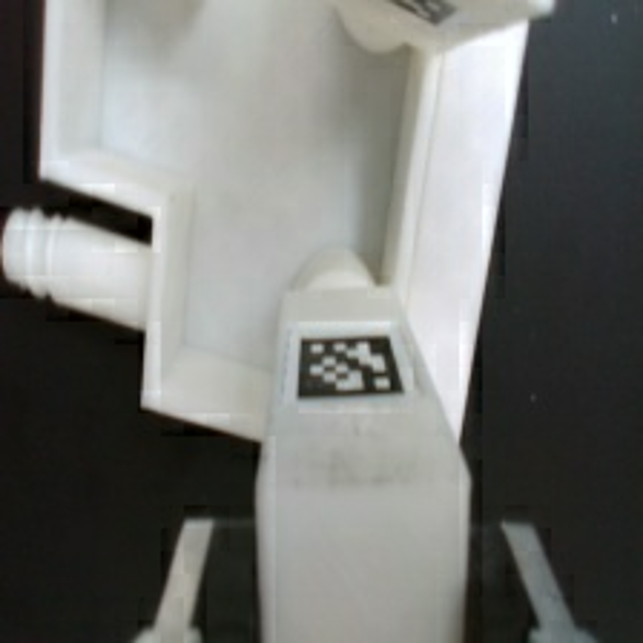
What's the depth of point (294, 239) in this frame? Use mm. No need to be exact. Digits only.
147
How far is point (61, 265) located from point (386, 231)? Use mm. No need to be exact. Digits only.
97
what depth is point (386, 231) at
Use mm. No need to be exact. Digits only.
147
camera to point (153, 282) distance pls
Use mm. No need to be exact. Digits only.
124
Estimate the distance from the camera to point (61, 265). Use mm. No need to be exact. Digits only.
130
How far is point (357, 150) from me, looking through this camera? Use mm. No need to be exact. Digits only.
144
Quick one: depth of point (259, 426)? Use mm. No need to be exact. Digits only.
129
Can you tell how far point (380, 150) is from the camera? Use mm. No need to be exact. Digits only.
144
